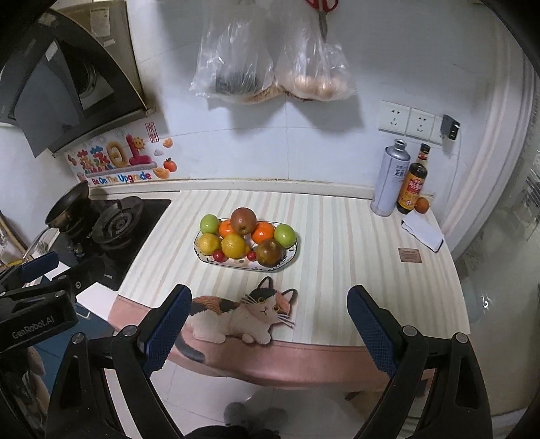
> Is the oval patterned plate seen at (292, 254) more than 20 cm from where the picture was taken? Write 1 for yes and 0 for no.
1
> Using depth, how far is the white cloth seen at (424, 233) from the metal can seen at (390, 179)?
Best guess: 21.2 cm.
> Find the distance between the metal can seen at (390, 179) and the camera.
Roughly 50.8 cm from the viewpoint.
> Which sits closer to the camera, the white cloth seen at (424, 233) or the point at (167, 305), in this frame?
The point at (167, 305) sits closer.
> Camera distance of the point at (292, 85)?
Estimated at 38.1 cm.
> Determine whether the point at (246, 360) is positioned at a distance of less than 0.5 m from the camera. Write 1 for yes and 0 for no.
1
